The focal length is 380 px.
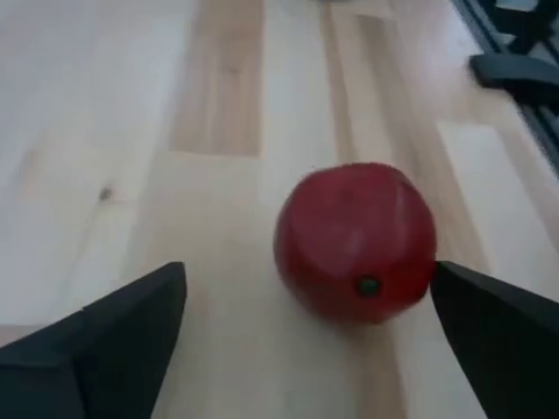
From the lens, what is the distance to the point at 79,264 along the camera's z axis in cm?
12.2

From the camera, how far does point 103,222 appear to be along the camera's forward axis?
133mm

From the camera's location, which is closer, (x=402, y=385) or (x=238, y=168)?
(x=402, y=385)

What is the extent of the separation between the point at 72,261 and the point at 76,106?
7.9 cm

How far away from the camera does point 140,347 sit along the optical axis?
0.077 m

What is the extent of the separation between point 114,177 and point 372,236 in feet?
0.335

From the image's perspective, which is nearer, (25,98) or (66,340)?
(66,340)

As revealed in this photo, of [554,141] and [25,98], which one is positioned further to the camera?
[554,141]

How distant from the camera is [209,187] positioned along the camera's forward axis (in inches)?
5.84

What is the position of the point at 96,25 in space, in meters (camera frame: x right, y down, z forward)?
(-0.100, -0.101, 0.205)

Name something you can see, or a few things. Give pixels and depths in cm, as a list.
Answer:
- pomegranate [356,243]: 9.5 cm

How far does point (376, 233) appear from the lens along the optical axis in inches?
3.75

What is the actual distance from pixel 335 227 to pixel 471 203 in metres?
0.095

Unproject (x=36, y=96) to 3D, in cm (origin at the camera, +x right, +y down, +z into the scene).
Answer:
(-10.8, -5.0, 16.6)

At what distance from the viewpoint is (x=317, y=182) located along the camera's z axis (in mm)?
107

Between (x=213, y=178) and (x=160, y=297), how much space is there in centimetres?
7.3

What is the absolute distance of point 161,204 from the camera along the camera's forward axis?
5.54 inches

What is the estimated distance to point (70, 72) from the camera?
179 mm
